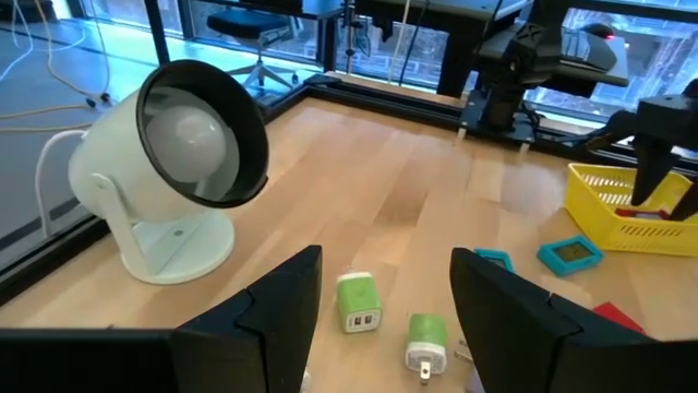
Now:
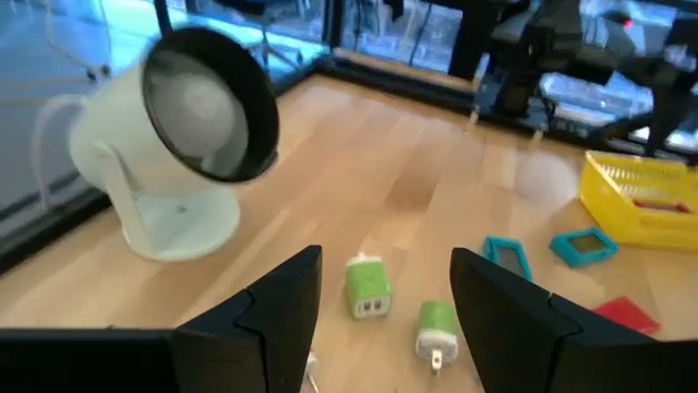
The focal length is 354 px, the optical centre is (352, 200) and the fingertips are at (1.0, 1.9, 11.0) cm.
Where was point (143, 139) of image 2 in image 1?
[139, 168]
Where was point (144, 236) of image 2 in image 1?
[141, 260]
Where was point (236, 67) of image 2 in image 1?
[225, 97]
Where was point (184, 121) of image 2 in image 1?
[178, 150]
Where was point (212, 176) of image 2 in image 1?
[205, 200]
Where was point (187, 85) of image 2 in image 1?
[179, 117]
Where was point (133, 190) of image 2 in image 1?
[130, 217]
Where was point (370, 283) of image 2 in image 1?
[361, 298]
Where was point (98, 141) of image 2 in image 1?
[97, 172]
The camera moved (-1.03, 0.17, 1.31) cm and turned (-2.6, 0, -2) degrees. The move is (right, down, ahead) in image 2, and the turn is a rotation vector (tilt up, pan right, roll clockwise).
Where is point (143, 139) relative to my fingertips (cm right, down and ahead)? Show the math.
Match in image 1: (139, 168)
Lens distortion: small
Corrected for the turn = (139, 168) rotated by (2.6, 0, 2) degrees = (139, 144)
Parallax in y = 144 − 139 = 5 px, too small to triangulate
Estimated depth ≈ 21.5 cm
Right of the camera = (x − centre x) × depth / focal length = (143 − 352) × 21.5 / 354 = -12.7 cm
Down from the camera = (y − centre y) × depth / focal length = (139 − 200) × 21.5 / 354 = -3.7 cm
Offset = (right, down, depth) − fingertips = (-12.7, -3.7, 21.5) − (1.0, 1.9, 11.0) = (-13.7, -5.6, 10.5) cm
Between the fingers? no
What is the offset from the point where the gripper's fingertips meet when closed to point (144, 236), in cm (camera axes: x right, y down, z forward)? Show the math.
Match in image 1: (141, 260)
Lens distortion: small
Corrected for the turn = (141, 260) rotated by (2.6, 0, 2) degrees = (141, 236)
Parallax in x = 141 − 144 = -3 px, too small to triangulate
Estimated depth ≈ 28.4 cm
Right of the camera = (x − centre x) × depth / focal length = (144 − 352) × 28.4 / 354 = -16.7 cm
Down from the camera = (y − centre y) × depth / focal length = (236 − 200) × 28.4 / 354 = 2.9 cm
Offset = (right, down, depth) − fingertips = (-16.7, 2.9, 28.4) − (1.0, 1.9, 11.0) = (-17.7, 1.0, 17.4) cm
Between the fingers? no
